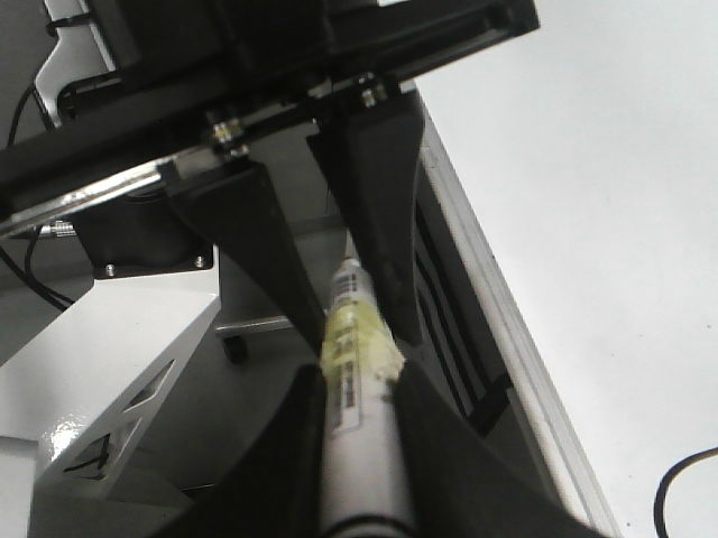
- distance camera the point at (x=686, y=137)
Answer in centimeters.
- approx. 32.1 cm
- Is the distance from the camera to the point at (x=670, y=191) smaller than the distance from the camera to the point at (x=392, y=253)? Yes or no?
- no
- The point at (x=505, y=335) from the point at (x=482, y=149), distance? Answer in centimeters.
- approx. 14.4 cm
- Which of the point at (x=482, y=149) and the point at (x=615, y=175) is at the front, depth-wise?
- the point at (x=615, y=175)
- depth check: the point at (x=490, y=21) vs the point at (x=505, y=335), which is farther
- the point at (x=505, y=335)
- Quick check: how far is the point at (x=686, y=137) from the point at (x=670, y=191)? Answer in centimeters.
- approx. 3.5 cm
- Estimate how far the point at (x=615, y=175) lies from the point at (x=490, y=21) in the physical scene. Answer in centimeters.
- approx. 22.3 cm
